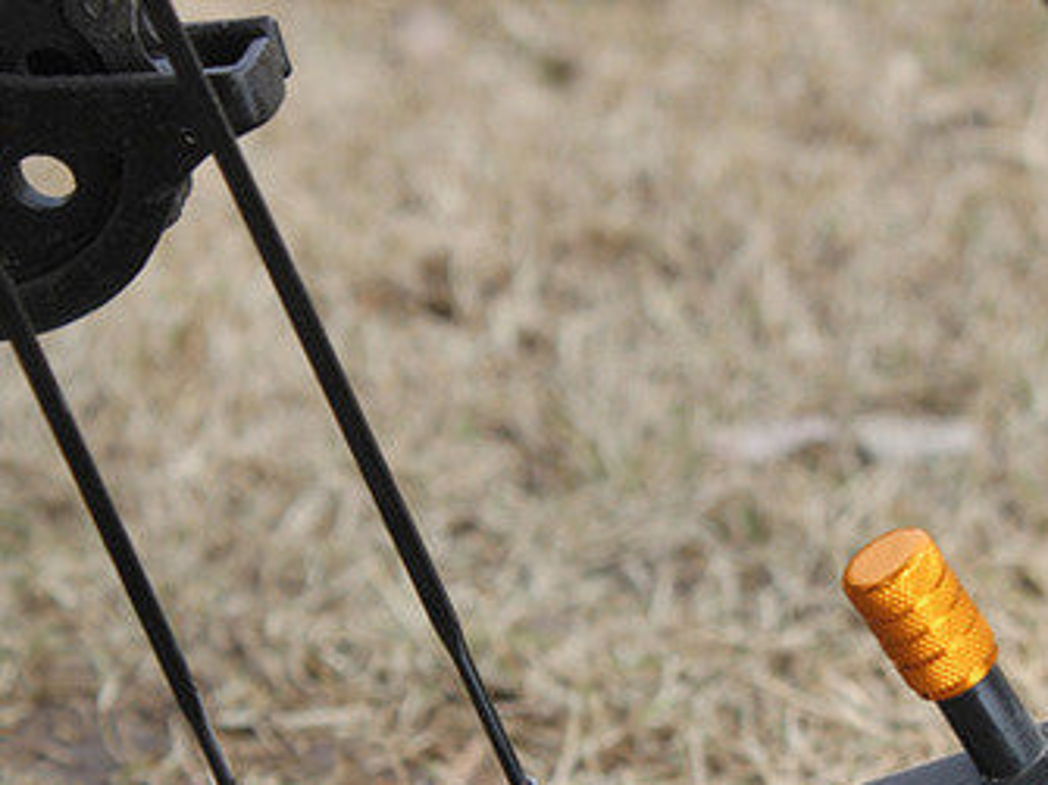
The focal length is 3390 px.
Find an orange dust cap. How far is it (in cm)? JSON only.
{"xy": [921, 614], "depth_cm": 31.0}
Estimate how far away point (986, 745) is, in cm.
31.7
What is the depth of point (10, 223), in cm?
31.7
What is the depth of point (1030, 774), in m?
0.316
